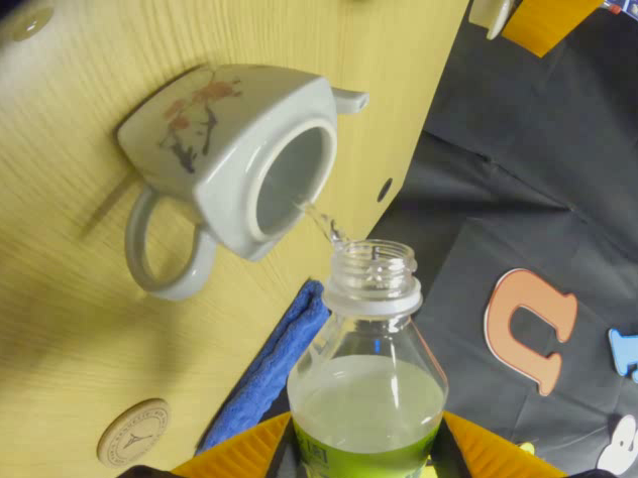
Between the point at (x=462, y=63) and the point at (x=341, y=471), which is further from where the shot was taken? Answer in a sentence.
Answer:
The point at (x=462, y=63) is deeper.
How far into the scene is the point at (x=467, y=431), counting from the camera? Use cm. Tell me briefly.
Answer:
9.3 cm from the camera.
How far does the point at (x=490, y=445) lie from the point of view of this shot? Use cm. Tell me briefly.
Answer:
Roughly 8.0 cm from the viewpoint.
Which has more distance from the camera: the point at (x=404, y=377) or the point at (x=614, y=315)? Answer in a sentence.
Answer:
The point at (x=614, y=315) is deeper.
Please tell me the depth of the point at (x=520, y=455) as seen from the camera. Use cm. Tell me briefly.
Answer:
About 6.9 cm from the camera.
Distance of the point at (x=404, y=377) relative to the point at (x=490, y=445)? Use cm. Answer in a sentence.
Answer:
The distance is about 4.8 cm.
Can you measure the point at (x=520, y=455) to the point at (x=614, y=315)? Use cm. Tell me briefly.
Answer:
roughly 112.8 cm
